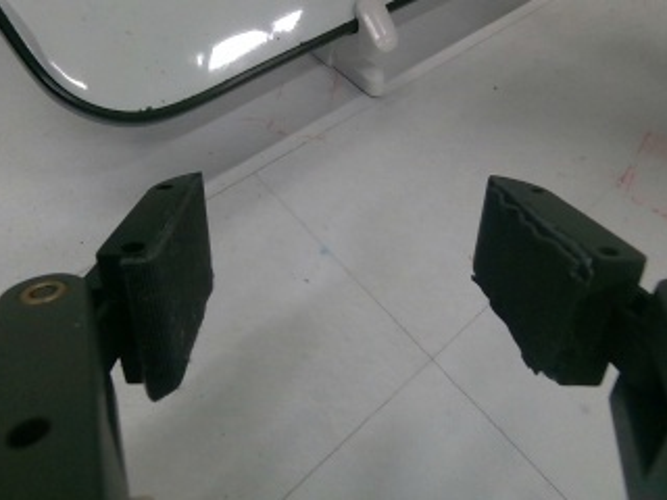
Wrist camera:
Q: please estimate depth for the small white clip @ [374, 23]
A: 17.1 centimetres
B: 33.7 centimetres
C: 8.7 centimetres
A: A
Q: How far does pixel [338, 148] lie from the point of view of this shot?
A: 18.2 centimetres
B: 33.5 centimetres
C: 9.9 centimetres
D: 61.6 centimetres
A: A
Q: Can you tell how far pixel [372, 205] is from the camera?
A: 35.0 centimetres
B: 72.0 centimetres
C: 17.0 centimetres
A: C
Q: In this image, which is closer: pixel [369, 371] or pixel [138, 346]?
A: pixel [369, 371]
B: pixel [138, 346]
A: B
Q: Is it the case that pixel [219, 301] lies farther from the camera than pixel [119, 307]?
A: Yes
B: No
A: A
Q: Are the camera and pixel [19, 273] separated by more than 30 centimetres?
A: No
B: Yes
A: A
